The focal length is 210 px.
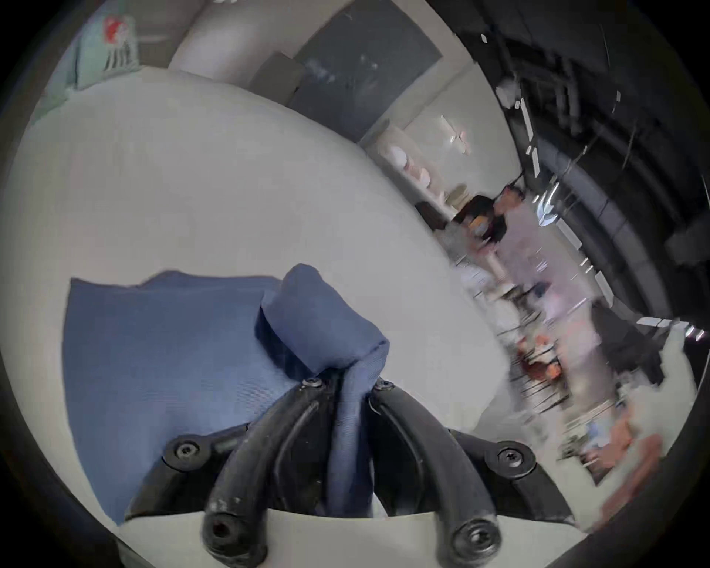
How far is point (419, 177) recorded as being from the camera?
2717 mm

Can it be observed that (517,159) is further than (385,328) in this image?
Yes

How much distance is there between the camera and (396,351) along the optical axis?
0.244 m

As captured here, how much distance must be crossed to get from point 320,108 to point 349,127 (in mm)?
491

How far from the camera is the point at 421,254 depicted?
1.758 ft

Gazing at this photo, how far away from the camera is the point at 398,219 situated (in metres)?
0.602

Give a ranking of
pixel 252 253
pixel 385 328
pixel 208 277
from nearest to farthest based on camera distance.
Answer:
pixel 208 277 < pixel 252 253 < pixel 385 328

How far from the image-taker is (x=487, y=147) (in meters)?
3.083

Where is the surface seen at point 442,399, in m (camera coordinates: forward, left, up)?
(0.245, -0.119, -0.158)

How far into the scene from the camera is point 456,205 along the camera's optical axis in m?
4.150

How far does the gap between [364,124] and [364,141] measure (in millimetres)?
275

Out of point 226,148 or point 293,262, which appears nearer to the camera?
point 293,262

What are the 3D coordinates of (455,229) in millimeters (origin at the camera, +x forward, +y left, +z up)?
(1552, -815, 439)

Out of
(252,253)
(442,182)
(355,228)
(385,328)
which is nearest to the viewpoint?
(252,253)

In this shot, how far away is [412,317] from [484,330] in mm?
393

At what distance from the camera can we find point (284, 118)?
62.6cm

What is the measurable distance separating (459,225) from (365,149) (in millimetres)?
1921

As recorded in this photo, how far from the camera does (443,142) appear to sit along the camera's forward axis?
9.436 ft

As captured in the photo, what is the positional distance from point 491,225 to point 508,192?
0.328m

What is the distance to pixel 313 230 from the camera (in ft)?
0.941

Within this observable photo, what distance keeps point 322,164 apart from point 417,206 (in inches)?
63.71

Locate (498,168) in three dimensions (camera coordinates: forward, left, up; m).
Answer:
(3.615, -3.286, 2.656)

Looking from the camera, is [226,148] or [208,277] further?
[226,148]
